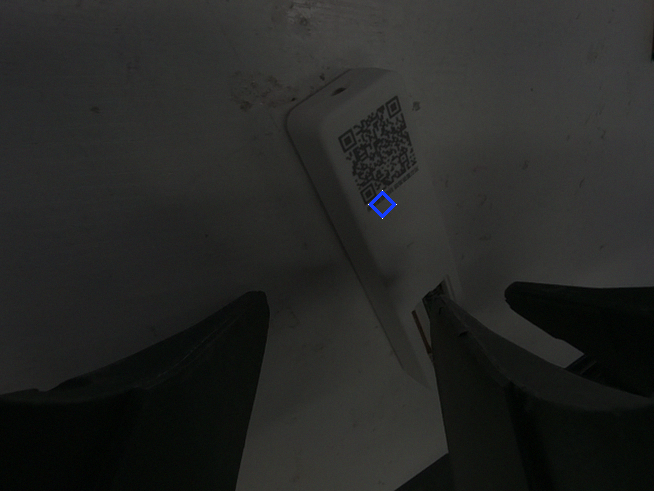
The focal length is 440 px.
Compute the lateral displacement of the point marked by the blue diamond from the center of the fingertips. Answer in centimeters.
right by 1.1
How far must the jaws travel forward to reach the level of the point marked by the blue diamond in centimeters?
2.4
